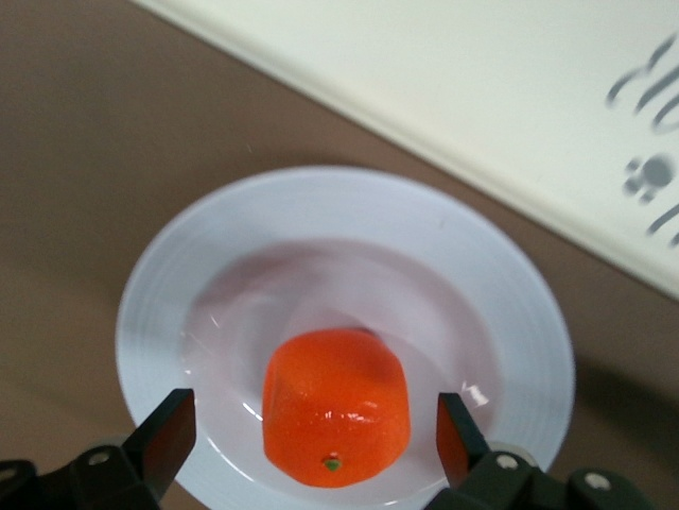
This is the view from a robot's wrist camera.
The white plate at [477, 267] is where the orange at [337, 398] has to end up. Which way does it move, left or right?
right
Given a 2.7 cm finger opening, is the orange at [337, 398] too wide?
Yes
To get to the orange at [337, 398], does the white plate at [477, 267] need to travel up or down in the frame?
down
